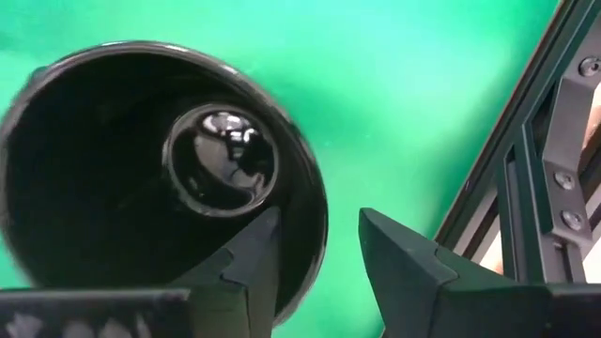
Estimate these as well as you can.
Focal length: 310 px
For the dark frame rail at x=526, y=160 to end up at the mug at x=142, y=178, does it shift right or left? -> Left
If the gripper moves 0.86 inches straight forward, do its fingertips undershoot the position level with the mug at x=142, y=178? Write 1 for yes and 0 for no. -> 1
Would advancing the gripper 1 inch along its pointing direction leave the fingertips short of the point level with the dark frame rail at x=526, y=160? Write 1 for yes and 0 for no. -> 1
